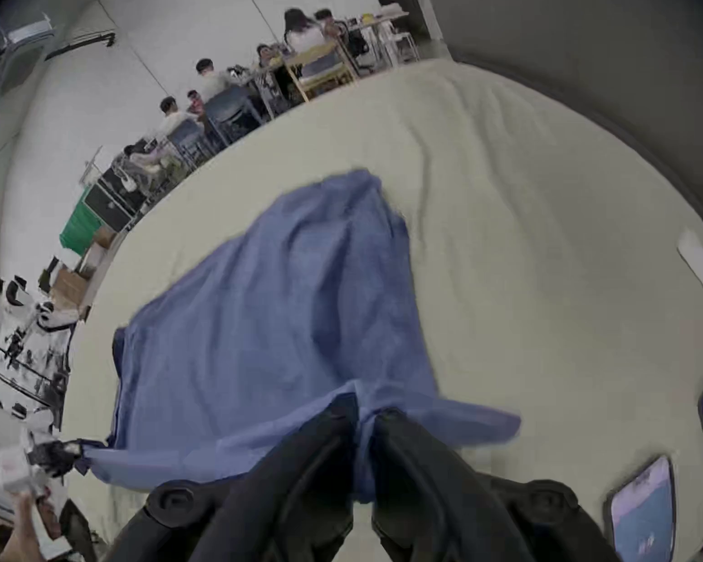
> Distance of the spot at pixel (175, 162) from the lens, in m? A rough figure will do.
3.11 metres
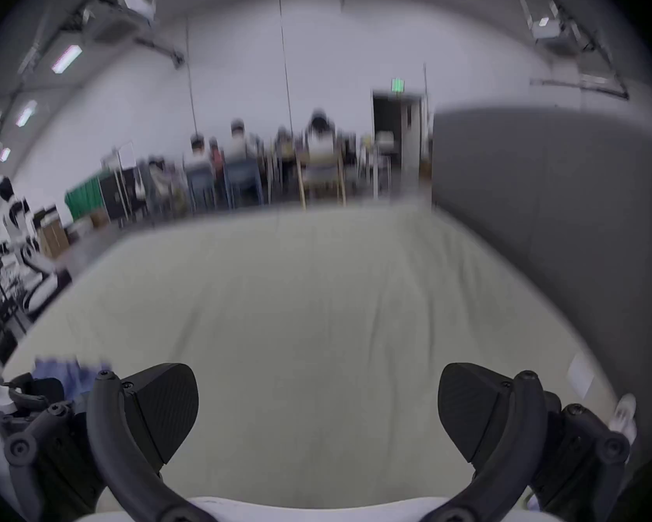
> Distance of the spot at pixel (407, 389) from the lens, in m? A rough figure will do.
0.33 metres
